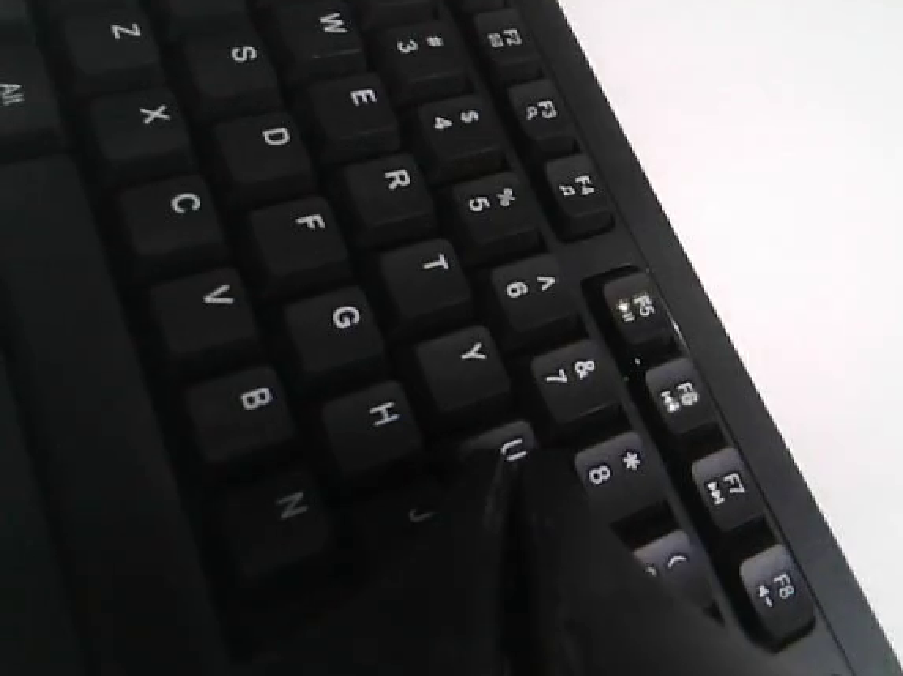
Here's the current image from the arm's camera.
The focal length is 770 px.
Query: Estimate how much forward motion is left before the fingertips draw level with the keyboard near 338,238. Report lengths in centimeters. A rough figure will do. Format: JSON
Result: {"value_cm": 4}
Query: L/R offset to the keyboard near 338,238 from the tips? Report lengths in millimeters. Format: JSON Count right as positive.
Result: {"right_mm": -32}
